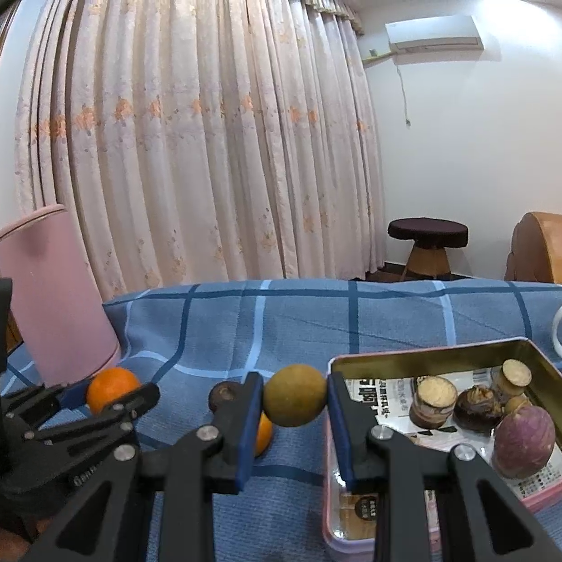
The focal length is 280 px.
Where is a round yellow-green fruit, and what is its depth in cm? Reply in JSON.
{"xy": [294, 396], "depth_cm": 10.7}
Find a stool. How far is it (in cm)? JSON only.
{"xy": [430, 234], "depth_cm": 168.8}
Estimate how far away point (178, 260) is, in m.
1.108
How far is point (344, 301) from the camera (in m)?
0.303
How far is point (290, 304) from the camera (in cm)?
31.4
